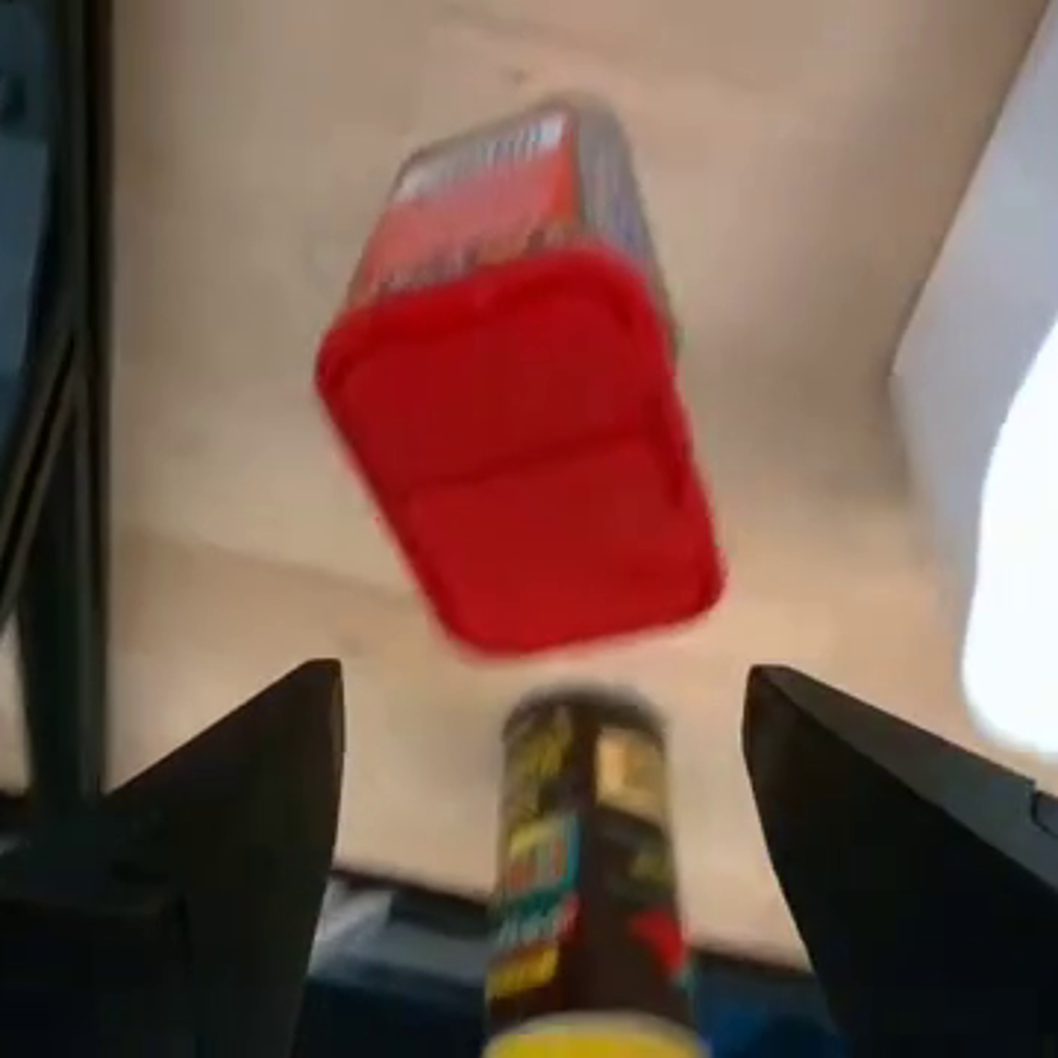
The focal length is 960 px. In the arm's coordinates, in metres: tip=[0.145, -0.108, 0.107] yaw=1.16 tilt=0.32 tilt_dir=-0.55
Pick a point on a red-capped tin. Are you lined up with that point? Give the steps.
Red-capped tin: at (521, 398)
Where the gripper would land: (517, 512)
Gap right in the picture ~ 0.000 m
Gap up in the picture ~ 0.020 m
Picture right, in the arm's axes = (cos(yaw), sin(yaw)) = (cos(1.16), sin(1.16)) = (0.399, 0.917)
Picture up, in the arm's axes = (-sin(yaw), cos(yaw)) = (-0.917, 0.399)
Move = gap right * picture right + gap up * picture up = 0.000 * (0.399, 0.917) + 0.020 * (-0.917, 0.399) = (-0.018, 0.008) m
Goal = tip + move = (0.145, -0.108) + (-0.018, 0.008) = (0.127, -0.100) m
Distance to move = sqrt((-0.018)**2 + 0.008**2) = 0.01970 m
Lined up (within 0.02 m)? 0.01970 < 0.02, so yes
